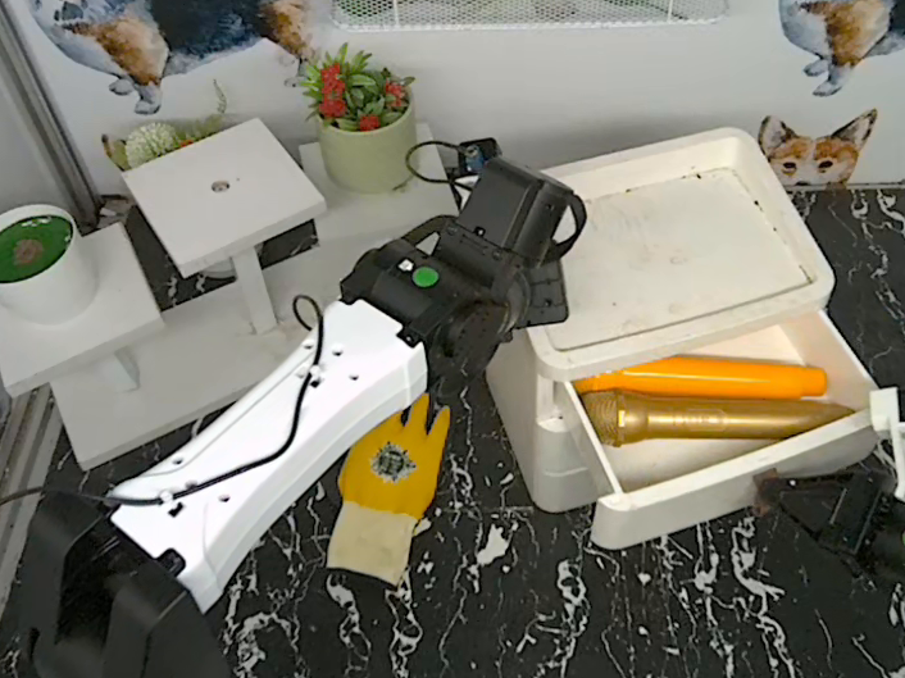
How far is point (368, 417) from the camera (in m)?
0.538
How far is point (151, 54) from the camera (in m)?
1.104
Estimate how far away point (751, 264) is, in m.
0.848
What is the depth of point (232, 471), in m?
0.479
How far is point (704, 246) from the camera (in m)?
0.859
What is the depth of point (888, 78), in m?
1.147
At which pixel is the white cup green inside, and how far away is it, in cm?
(35, 259), 86.9 cm
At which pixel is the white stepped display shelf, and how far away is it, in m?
(108, 369), 1.005 m
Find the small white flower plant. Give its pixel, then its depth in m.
(146, 141), 1.069 m
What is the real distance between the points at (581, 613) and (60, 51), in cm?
84.0
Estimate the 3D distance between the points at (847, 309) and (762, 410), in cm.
37.9
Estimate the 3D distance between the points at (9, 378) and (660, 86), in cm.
77.9
